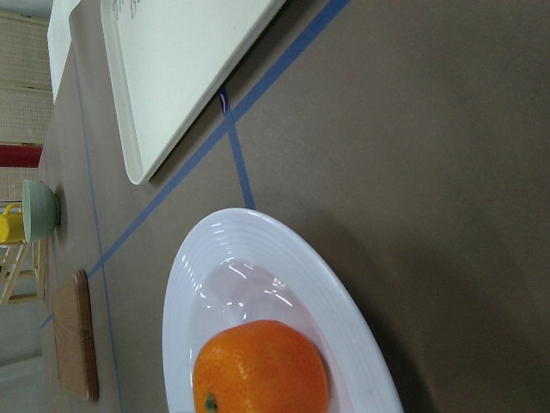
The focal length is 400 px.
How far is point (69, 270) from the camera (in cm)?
79.5
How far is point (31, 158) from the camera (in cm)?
118.8
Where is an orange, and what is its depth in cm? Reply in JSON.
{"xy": [260, 366], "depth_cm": 18.9}
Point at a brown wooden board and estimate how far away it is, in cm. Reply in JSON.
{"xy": [75, 350], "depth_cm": 69.7}
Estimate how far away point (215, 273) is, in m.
0.258
